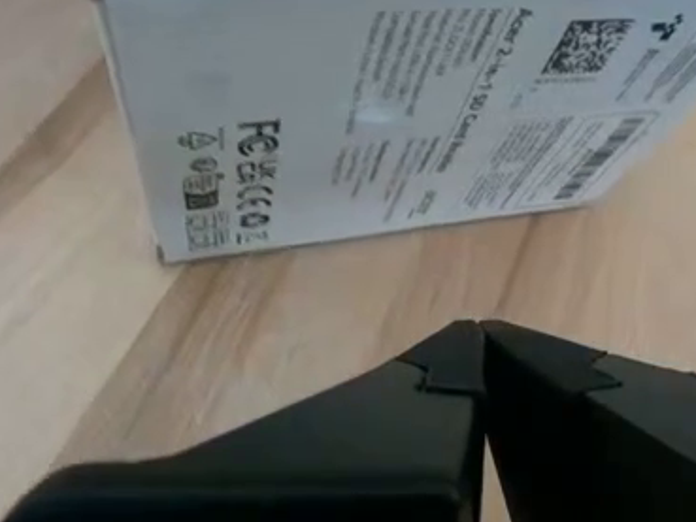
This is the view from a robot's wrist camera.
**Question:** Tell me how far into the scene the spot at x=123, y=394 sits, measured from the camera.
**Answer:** 13 centimeters

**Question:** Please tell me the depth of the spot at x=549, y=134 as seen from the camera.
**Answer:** 12 centimeters

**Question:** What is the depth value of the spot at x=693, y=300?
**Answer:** 16 centimeters

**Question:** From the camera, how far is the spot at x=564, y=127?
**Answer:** 12 centimeters

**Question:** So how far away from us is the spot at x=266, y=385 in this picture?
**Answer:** 14 centimeters

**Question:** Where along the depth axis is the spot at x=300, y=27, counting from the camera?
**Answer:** 8 centimeters

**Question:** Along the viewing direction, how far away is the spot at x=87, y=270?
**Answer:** 14 centimeters

